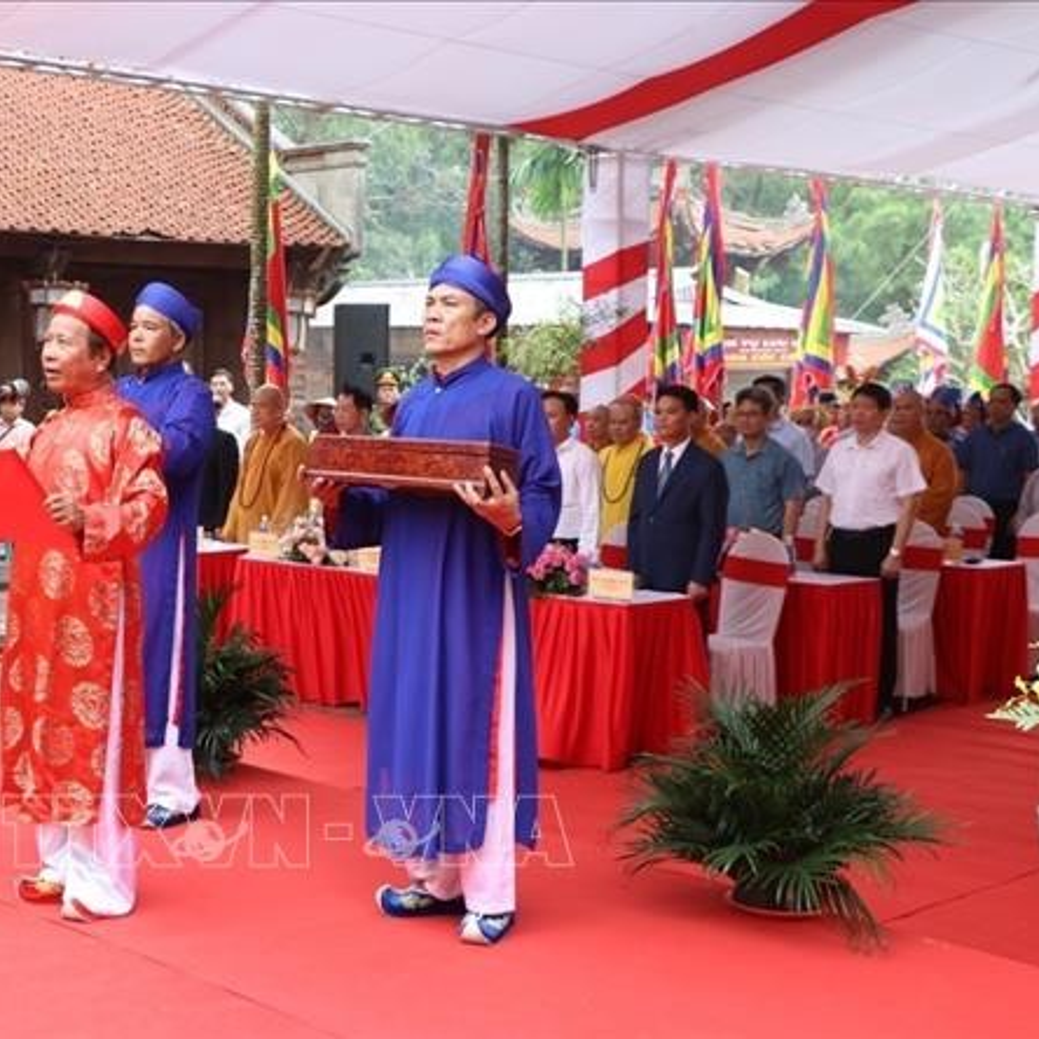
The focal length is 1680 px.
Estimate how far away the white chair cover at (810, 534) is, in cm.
819.5
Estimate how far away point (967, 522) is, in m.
8.586
